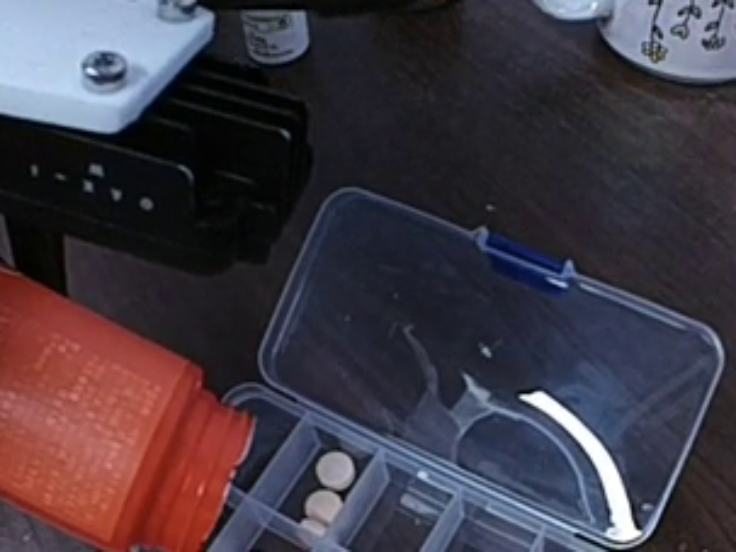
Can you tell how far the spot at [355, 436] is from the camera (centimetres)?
about 24.0 centimetres

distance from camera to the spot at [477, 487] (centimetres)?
about 22.4 centimetres

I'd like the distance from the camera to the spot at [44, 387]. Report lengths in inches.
about 7.0 inches

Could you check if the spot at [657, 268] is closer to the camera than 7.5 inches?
no

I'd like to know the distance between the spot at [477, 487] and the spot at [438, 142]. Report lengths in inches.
about 6.2 inches

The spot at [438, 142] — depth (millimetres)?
about 335 millimetres

